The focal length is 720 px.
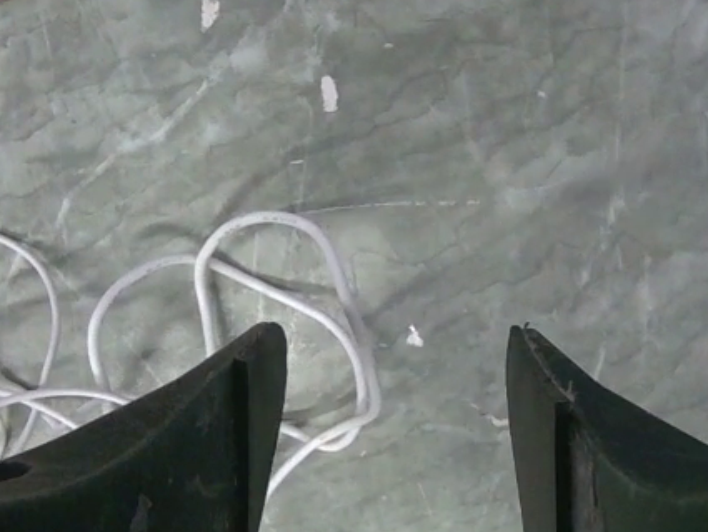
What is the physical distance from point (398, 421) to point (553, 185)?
0.08m

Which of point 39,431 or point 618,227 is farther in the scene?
point 39,431

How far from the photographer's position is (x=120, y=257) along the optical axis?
0.616ft

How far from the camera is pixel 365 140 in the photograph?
174mm

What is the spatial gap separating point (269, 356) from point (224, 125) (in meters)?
0.07

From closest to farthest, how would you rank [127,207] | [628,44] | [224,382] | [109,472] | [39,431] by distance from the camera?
[109,472] → [224,382] → [628,44] → [127,207] → [39,431]

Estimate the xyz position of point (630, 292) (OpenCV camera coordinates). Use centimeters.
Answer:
(7.3, 0.7, 18.5)

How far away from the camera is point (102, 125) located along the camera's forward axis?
17.5 cm

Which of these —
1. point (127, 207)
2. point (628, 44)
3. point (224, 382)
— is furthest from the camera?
point (127, 207)

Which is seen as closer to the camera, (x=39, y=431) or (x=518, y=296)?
(x=518, y=296)

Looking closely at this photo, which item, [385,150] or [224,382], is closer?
[224,382]

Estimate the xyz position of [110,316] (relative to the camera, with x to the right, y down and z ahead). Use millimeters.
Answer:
(-62, 13, 194)

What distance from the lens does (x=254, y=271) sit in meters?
0.19

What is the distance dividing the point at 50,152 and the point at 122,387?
6.5 cm

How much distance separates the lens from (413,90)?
169mm

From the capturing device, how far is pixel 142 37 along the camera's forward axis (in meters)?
0.17

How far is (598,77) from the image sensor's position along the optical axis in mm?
165

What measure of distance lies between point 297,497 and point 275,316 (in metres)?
0.06

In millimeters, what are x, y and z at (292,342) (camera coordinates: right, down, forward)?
(-16, 20, 195)

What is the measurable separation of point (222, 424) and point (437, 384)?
0.338ft

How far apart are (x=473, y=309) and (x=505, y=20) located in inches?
2.86

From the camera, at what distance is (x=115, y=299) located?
19.2 cm

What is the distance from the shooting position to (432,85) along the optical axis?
16.8cm
